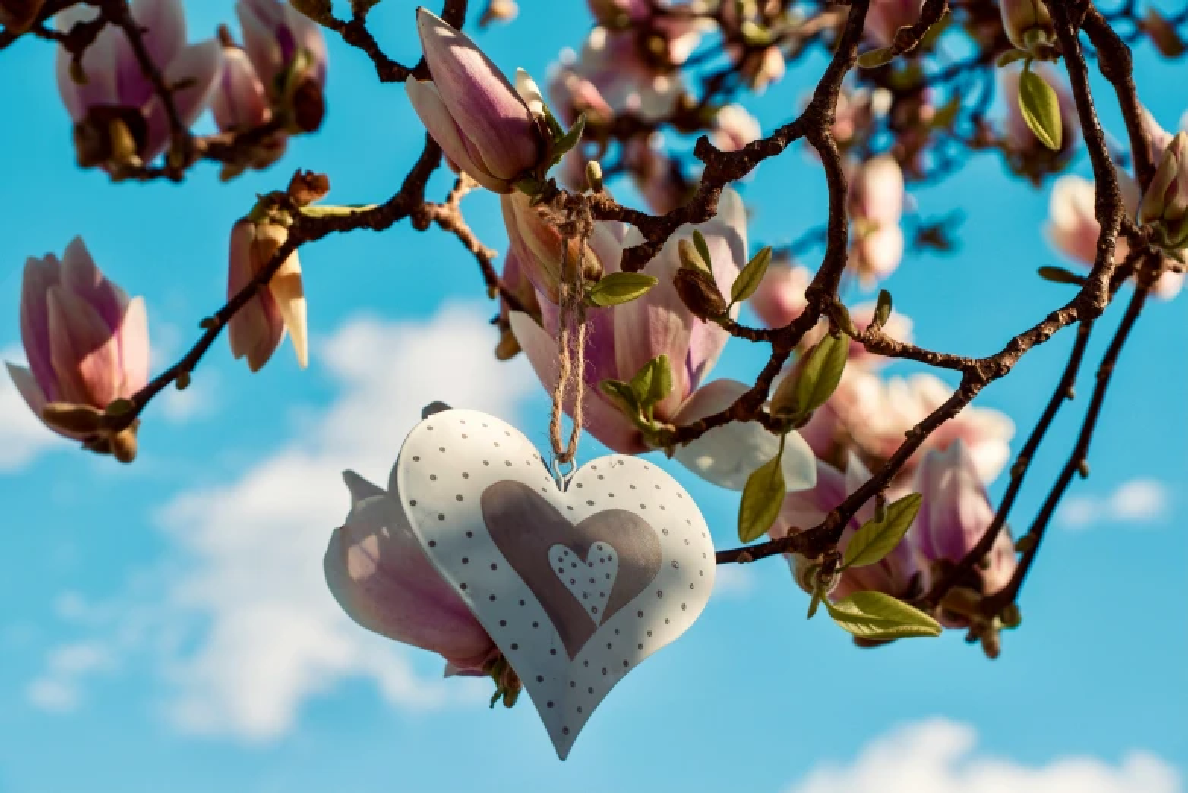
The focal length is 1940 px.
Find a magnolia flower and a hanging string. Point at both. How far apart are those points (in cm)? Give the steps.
Magnolia flower: pixel (681, 348), depth ≈ 63.8 cm
Hanging string: pixel (570, 351), depth ≈ 61.0 cm
Gap across the image ≈ 3.6 cm
Depth gap = 63.8 − 61.0 = 2.8 cm
Straight-line distance = √(gap across the image² + depth gap²) = √(3.6² + 2.8²) = 4.6 cm
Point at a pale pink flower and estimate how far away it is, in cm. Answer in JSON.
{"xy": [79, 334], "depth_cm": 81.7}
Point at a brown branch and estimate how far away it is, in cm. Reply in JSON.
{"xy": [1073, 459], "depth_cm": 75.2}
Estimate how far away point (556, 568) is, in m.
0.552
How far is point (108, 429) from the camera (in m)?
0.799
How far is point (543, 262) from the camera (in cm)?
60.2
